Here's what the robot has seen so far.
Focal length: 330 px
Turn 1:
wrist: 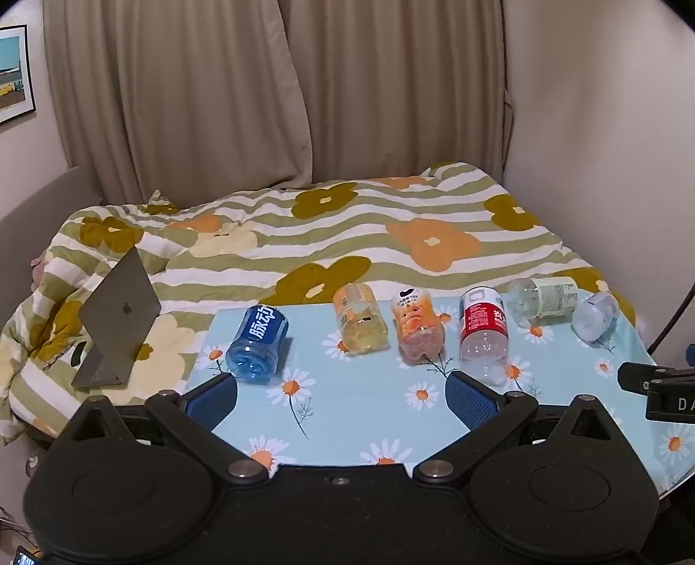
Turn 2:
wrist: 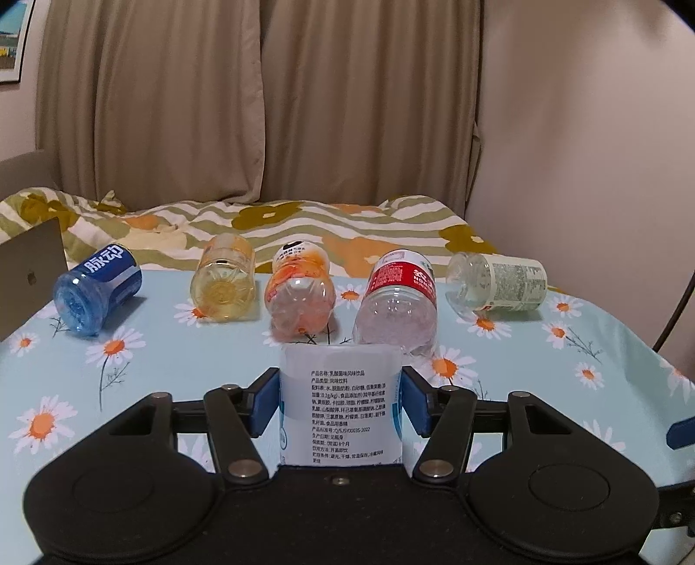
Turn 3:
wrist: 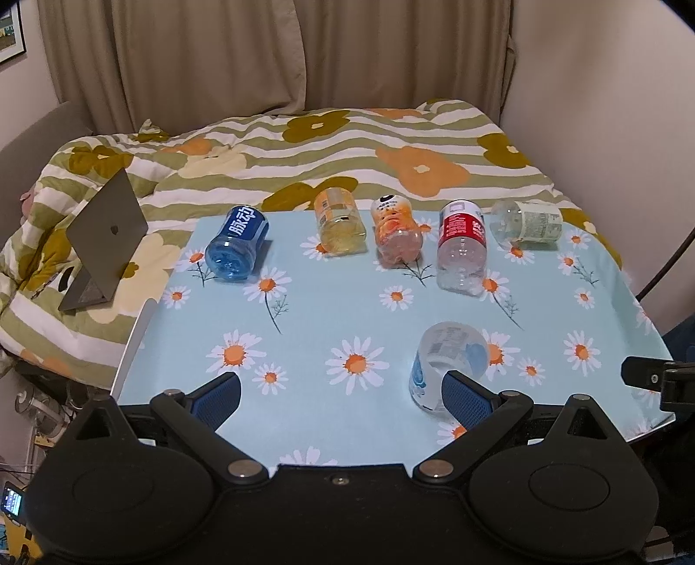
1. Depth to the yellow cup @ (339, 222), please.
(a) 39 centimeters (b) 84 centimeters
a
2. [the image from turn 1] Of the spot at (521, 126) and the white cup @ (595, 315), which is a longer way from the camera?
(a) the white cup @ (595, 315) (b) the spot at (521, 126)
b
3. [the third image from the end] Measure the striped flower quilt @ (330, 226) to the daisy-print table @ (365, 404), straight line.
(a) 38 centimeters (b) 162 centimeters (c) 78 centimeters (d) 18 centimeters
c
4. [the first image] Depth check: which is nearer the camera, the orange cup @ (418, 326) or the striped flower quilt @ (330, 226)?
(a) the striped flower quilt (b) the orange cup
b
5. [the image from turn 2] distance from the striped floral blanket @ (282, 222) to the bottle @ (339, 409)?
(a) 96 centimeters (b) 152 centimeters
a
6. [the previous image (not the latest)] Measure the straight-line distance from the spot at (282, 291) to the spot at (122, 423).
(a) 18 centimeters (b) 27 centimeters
a
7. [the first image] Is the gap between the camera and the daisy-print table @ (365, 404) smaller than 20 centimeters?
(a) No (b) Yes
a
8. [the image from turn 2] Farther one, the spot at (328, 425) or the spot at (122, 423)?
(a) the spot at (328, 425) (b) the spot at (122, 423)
a
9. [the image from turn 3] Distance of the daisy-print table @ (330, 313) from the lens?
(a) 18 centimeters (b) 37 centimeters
b
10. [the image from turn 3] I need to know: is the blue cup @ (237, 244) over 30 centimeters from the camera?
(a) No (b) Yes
b
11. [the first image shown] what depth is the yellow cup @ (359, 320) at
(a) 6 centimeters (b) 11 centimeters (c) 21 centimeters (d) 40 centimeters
d
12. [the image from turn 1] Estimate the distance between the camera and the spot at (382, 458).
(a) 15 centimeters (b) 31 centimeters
b
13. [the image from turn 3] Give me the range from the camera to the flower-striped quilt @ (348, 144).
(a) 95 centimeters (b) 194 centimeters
a
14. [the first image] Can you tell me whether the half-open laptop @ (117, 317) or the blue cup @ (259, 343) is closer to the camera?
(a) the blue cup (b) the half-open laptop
a
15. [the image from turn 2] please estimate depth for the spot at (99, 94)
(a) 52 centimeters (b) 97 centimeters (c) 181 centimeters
b
